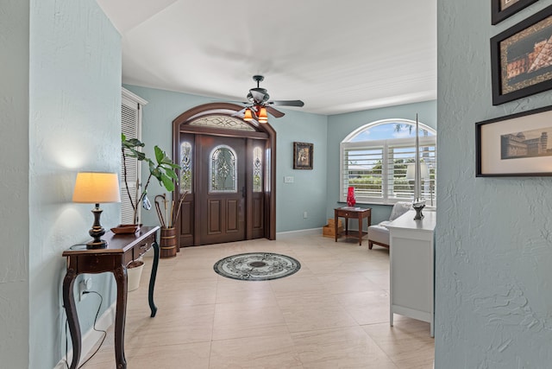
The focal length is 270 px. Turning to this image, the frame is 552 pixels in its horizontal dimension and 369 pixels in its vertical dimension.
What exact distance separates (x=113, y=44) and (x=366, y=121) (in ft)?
14.9

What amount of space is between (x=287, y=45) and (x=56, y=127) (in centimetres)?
224

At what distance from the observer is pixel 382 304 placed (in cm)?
268

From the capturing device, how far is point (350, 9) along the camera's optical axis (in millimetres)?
2283

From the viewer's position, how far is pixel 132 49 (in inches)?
120

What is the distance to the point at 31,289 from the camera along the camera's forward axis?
144 centimetres

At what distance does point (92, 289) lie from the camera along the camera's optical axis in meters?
2.09

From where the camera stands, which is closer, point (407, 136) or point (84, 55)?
point (84, 55)

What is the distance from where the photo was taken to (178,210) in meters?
4.37

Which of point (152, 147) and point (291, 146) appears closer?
point (152, 147)

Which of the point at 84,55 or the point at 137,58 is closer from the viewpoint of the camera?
the point at 84,55

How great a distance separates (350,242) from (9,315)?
4.74 metres

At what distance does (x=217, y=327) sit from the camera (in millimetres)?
2262

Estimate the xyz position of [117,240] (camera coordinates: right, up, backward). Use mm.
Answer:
(-1144, -405, -1966)

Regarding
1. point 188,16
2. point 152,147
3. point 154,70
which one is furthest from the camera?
point 152,147

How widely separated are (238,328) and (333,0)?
2.76 meters

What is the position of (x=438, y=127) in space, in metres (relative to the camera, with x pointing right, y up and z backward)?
(0.69, 0.24, -1.16)

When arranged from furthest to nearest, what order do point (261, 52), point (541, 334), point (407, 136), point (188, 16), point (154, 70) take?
1. point (407, 136)
2. point (154, 70)
3. point (261, 52)
4. point (188, 16)
5. point (541, 334)

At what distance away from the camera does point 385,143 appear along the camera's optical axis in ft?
17.6

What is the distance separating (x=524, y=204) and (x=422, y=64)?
3.12 metres

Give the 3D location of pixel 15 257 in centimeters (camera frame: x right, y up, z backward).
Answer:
(-135, -38, -141)

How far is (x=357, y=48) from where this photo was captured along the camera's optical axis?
9.74ft

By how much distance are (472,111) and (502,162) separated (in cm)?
24
